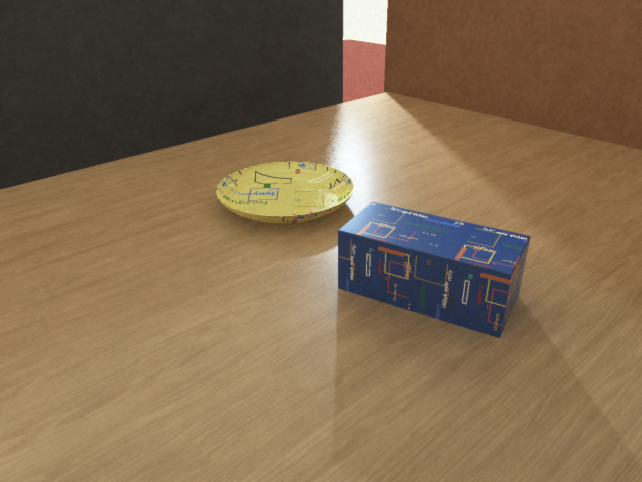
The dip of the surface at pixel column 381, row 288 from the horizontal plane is 90 deg.
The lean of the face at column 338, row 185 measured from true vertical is 53 deg.
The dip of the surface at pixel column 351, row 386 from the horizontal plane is 0 deg.
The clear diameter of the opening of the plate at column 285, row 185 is 19 cm.
